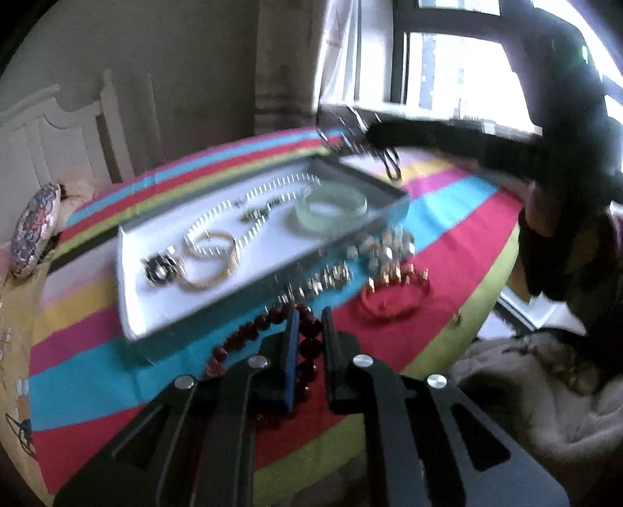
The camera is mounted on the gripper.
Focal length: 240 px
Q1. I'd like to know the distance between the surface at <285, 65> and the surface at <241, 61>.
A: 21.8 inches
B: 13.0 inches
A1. B

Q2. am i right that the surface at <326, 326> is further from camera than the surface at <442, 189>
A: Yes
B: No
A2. B

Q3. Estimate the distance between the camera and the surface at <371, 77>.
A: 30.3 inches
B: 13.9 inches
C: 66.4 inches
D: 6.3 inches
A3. A

